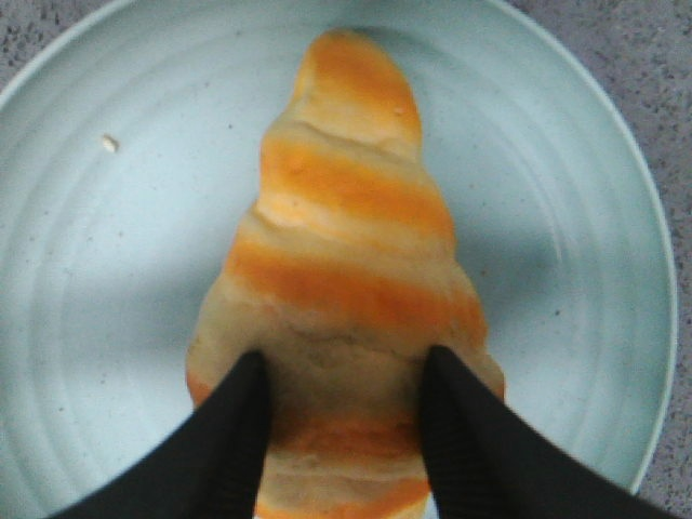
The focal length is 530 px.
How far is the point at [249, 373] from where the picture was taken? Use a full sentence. The range from the camera to the point at [249, 373] is 10.1 cm.
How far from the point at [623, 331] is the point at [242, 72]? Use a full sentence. The actual distance between the point at [242, 72] and the point at [623, 331] is close to 14.0 cm.
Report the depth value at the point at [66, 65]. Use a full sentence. The range from the camera to the point at [66, 65] is 12.9 cm.
